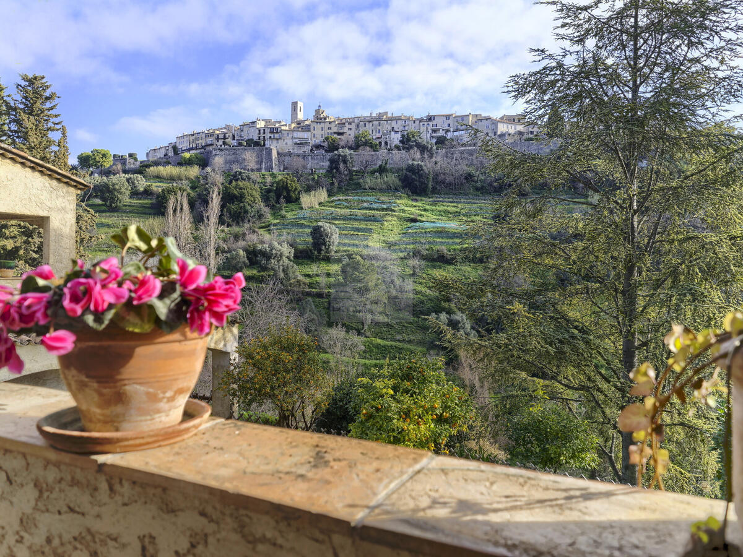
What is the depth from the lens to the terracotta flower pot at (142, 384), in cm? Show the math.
Edge pixels: (58, 362), (203, 362)
Actual span parallel to the image plane: about 28.8 cm
Apparent span = 203 - 58 = 145 px
Focal length: about 460 px
Distance = focal length * actual span / apparent span = 460 * 28.8 / 145 = 91.4 cm
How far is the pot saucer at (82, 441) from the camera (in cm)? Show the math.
Edge pixels: (36, 426), (210, 416)
Actual span parallel to the image plane: about 35.4 cm
Apparent span = sqrt((210 - 36)^2 + (426 - 416)^2) = 174 px
Distance = focal length * actual span / apparent span = 460 * 35.4 / 174 = 93.6 cm
